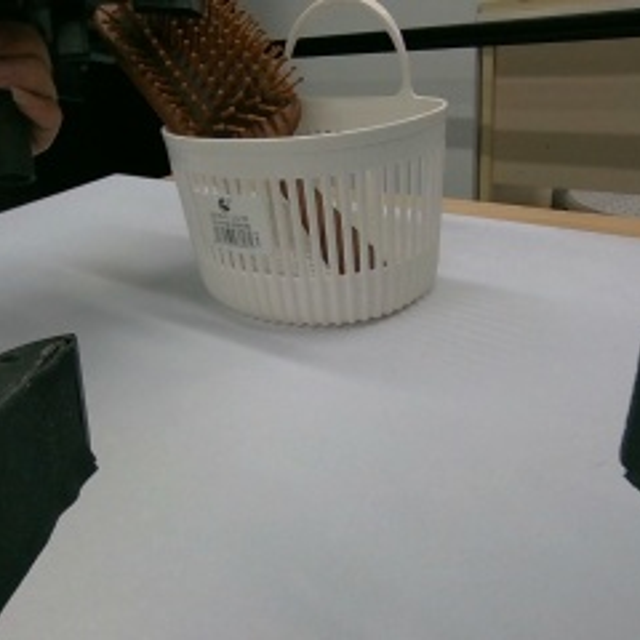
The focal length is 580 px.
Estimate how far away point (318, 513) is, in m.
0.197
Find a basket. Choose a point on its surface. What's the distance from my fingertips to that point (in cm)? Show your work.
Where the fingertips would meet: at (348, 353), depth ≈ 11.2 cm
Basket: at (313, 204), depth ≈ 27.3 cm
Forward = object depth − fingertip depth = 27.3 − 11.2 = 16.1 cm
Right of the fingertips ≈ -0.4 cm
Down from the fingertips ≈ -6.1 cm
Distance = √(forward² + right² + down²) = √(16.1² + (-0.4)² + (-6.1)²) = 17.2 cm
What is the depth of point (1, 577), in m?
0.072
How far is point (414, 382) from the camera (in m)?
0.258
